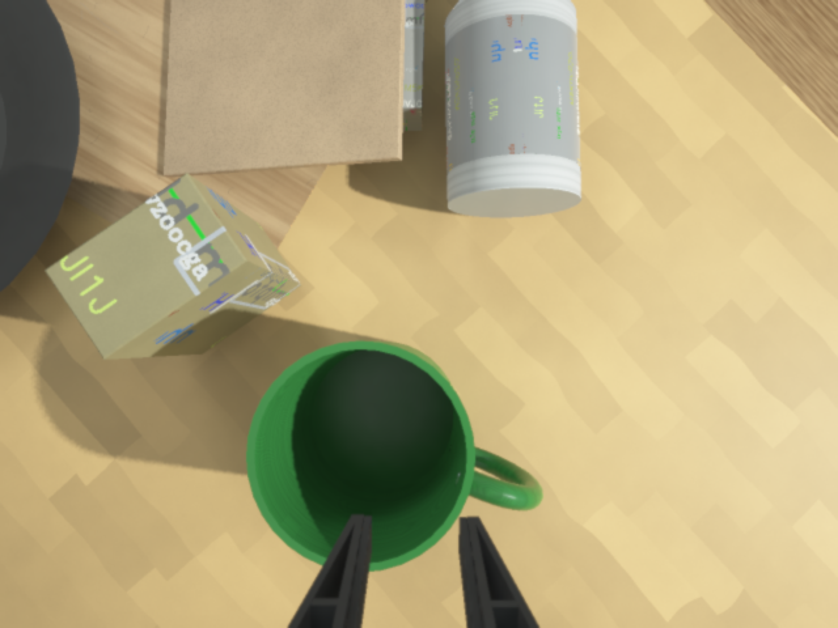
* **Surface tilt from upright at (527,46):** 85°
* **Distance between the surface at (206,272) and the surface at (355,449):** 13.7 cm
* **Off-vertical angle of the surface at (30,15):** 68°
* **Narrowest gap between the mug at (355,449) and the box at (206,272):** 4.3 cm
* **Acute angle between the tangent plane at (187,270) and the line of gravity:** 90°
